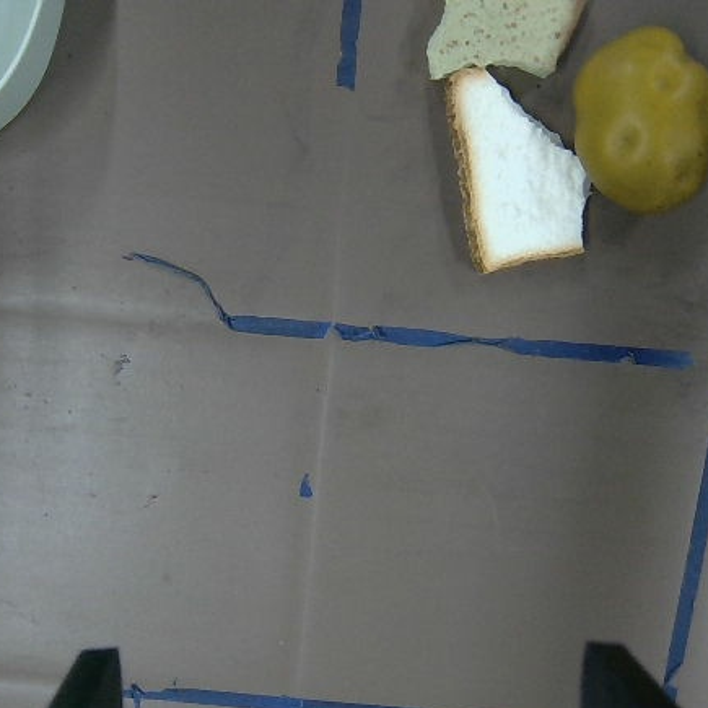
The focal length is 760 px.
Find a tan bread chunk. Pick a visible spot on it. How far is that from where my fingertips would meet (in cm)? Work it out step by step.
Where the fingertips would meet: at (348, 663), depth ≈ 16.0 cm
Tan bread chunk: at (520, 33), depth ≈ 40.2 cm
Forward = object depth - fingertip depth = 40.2 - 16.0 = 24.2 cm
Right of the fingertips ≈ 10.9 cm
Down from the fingertips ≈ -24.8 cm
Total distance = √(forward² + right² + down²) = √(24.2² + 10.9² + (-24.8)²) = 36.3 cm
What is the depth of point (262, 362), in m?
0.445
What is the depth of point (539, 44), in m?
0.404
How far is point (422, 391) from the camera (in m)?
0.446
